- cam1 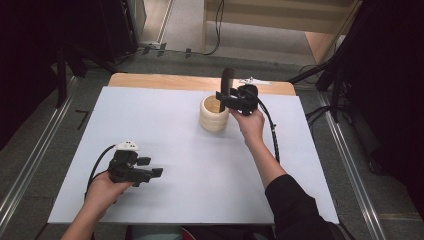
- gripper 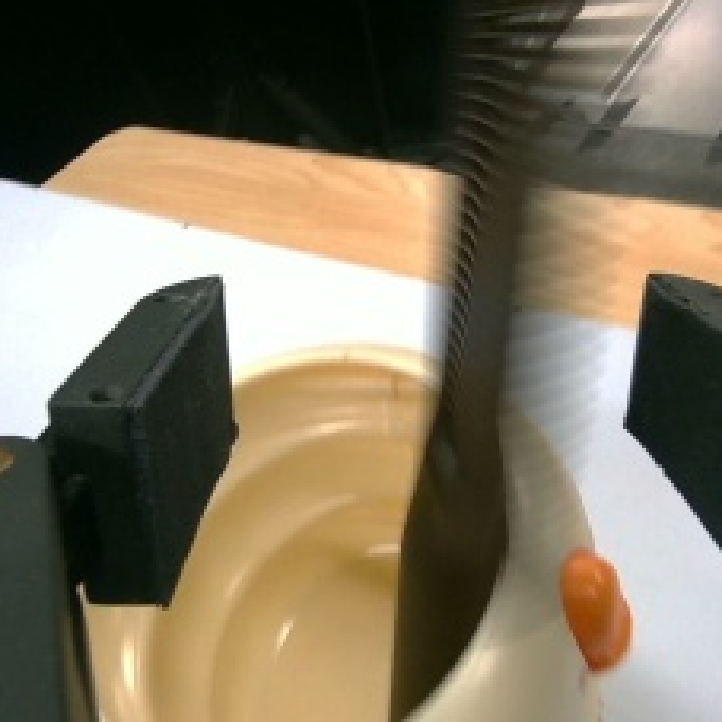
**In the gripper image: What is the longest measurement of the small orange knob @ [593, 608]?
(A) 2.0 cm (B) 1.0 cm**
(A) 2.0 cm

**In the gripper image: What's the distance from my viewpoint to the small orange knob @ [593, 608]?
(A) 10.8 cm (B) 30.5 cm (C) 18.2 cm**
(A) 10.8 cm

